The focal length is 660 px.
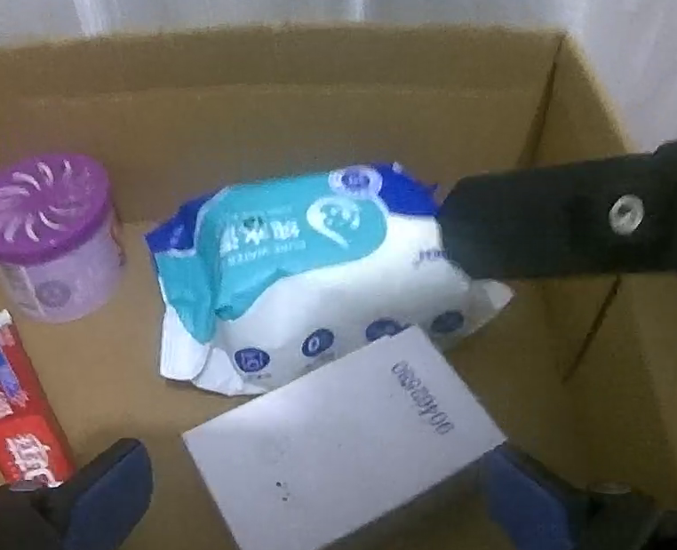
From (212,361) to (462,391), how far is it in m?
0.10

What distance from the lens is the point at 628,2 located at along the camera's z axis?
0.38m

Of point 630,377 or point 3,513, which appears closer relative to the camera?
point 3,513

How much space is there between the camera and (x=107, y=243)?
28.8cm

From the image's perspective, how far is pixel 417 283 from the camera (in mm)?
262

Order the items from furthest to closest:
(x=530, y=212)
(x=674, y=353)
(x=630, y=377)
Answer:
(x=630, y=377), (x=674, y=353), (x=530, y=212)

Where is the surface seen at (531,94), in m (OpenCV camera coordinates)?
(0.086, -0.081, 0.284)

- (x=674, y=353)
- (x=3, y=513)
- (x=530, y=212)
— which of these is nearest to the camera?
(x=3, y=513)

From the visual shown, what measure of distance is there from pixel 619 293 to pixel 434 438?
0.278 ft

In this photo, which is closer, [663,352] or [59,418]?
[663,352]

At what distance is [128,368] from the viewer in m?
0.28

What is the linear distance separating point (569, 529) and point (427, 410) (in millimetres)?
148

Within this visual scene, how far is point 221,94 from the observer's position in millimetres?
284

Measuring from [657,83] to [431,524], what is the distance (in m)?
0.37

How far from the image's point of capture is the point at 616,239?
0.313 ft

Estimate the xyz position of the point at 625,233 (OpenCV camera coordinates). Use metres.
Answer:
(0.043, -0.006, 0.094)

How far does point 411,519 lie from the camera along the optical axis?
234mm

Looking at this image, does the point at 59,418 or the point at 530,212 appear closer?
the point at 530,212

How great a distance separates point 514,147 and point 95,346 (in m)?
0.21

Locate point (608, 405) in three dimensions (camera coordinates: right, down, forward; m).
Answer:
(0.099, 0.047, 0.230)

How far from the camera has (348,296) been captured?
25.9 cm

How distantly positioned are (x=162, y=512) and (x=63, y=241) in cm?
11.7

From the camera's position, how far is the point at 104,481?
11.2cm
